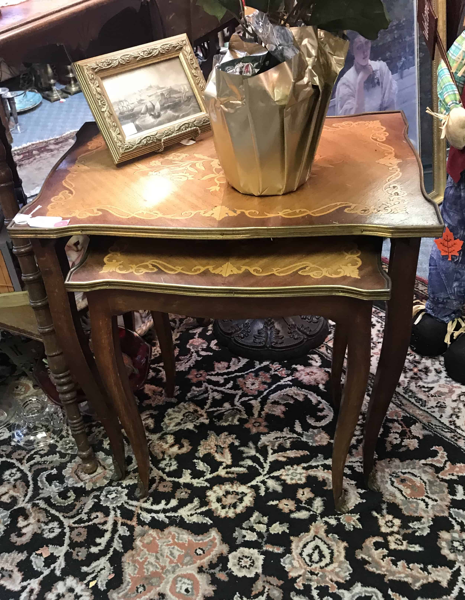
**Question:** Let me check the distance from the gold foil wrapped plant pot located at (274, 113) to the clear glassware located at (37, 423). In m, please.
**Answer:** About 0.733m, straight-line.

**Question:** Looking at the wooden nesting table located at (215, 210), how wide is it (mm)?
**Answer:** Looks like 551mm.

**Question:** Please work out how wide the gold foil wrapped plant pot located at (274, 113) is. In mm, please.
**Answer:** About 152mm, judging by the image.

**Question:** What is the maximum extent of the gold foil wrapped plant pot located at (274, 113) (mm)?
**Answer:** 219mm.

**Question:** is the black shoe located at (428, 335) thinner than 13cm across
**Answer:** Yes.

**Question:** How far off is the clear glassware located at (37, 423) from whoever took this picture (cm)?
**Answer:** Its depth is about 139.6cm.

